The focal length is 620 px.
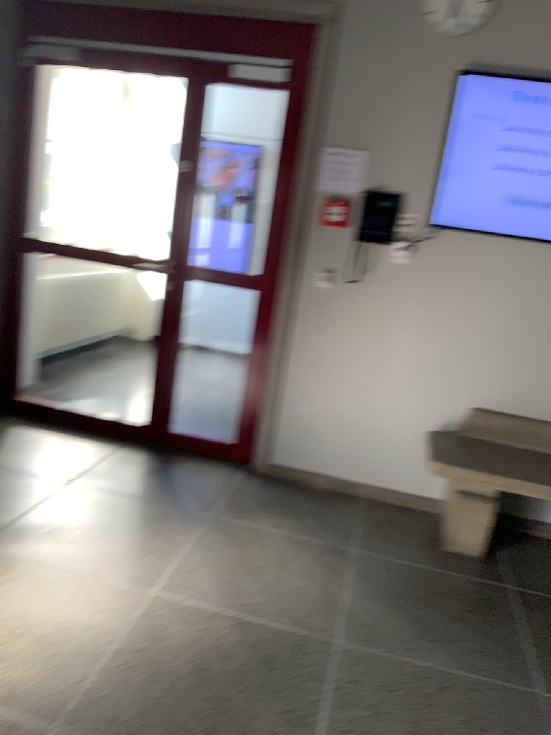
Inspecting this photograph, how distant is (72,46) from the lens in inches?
133

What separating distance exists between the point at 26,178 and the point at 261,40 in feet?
5.24

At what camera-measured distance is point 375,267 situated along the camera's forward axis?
321cm

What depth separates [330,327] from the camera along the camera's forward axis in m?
3.32

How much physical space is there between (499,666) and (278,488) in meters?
1.50

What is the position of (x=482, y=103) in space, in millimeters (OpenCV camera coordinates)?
(967, -1233, 2906)

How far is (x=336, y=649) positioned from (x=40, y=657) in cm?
97

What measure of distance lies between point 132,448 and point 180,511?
2.69ft

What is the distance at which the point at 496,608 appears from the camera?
2.54 meters

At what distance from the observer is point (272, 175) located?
10.7 feet

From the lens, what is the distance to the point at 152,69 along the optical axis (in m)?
3.31

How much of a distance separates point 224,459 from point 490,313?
1.70 metres

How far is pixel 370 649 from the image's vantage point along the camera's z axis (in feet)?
7.10

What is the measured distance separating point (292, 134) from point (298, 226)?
0.47 metres

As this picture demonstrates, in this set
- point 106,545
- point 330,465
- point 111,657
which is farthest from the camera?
point 330,465

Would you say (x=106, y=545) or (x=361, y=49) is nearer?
(x=106, y=545)

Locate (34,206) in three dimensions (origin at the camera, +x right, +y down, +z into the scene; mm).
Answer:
(-1492, -976, 3799)

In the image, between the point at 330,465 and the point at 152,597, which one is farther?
the point at 330,465

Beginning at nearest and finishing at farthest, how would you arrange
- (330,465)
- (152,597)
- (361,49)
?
(152,597)
(361,49)
(330,465)

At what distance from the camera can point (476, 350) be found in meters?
3.18

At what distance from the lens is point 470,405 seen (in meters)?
3.24

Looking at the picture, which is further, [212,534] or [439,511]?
[439,511]

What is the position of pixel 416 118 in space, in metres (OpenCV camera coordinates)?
(0.69, -1.22, 3.04)
